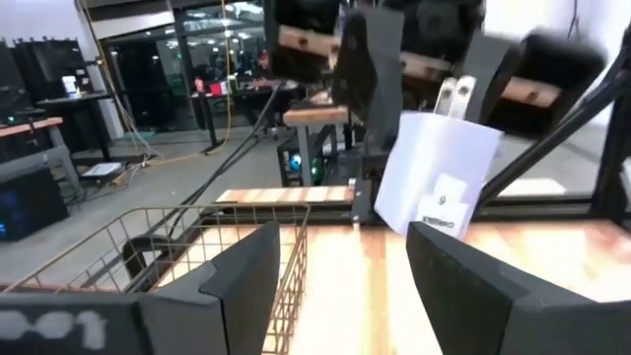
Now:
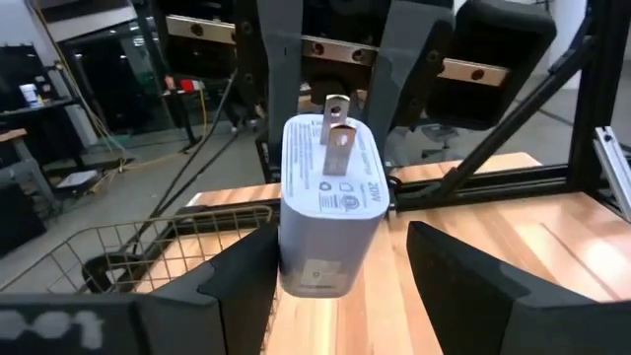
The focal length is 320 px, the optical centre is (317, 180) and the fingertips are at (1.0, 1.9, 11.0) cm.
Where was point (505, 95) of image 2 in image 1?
[556, 114]
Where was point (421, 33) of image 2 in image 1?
[497, 57]
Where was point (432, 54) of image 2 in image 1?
[502, 74]
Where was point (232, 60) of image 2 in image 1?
[322, 69]
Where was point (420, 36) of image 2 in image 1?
[496, 60]
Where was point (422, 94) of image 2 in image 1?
[489, 108]
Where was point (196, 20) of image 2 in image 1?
[304, 35]
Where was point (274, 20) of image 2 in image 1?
[377, 38]
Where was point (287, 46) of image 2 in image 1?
[388, 60]
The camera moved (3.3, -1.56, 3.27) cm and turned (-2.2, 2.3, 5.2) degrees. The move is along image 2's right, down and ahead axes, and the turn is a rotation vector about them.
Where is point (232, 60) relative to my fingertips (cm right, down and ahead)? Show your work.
Same point in image 1: (322, 69)
Lens distortion: small
Without the rotation = (322, 69) rotated by (2.2, -2.3, -5.2) degrees = (298, 56)
Shift in x = 298 - 232 = 66 px
Pixels from centre = 298 - 317 = -19 px
Depth = (focal length × move right - pixels from centre × move ahead) / shift = (320 × 3.3 - (-19) × 3.27) / 66 = (1056 - (-62.13)) / 66 = 1118.13 / 66 = 16.9 cm
Right of the camera = (x - centre x) × depth / focal length = (232 - 317) × 16.9 / 320 = -4.5 cm
Down from the camera = (y - centre y) × depth / focal length = (60 - 180) × 16.9 / 320 = -6.3 cm
Offset = (right, down, depth) - fingertips = (-4.5, -6.3, 16.9) - (1.0, 1.9, 11.0) = (-5.5, -8.2, 5.9) cm
If I closed now, would that point be between the fingertips? no
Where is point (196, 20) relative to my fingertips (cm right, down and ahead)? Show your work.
Same point in image 1: (304, 35)
Lens distortion: small
Without the rotation = (304, 35) rotated by (2.2, -2.3, -5.2) degrees = (277, 22)
Shift in x = 277 - 196 = 81 px
Pixels from centre = 277 - 317 = -40 px
Depth = (focal length × move right - pixels from centre × move ahead) / shift = (320 × 3.3 - (-40) × 3.27) / 81 = (1056 - (-130.8)) / 81 = 1186.8 / 81 = 14.7 cm
Right of the camera = (x - centre x) × depth / focal length = (196 - 317) × 14.7 / 320 = -5.6 cm
Down from the camera = (y - centre y) × depth / focal length = (20 - 180) × 14.7 / 320 = -7.3 cm
Offset = (right, down, depth) - fingertips = (-5.6, -7.3, 14.7) - (1.0, 1.9, 11.0) = (-6.6, -9.2, 3.7) cm
If I closed now, would that point be between the fingertips? no
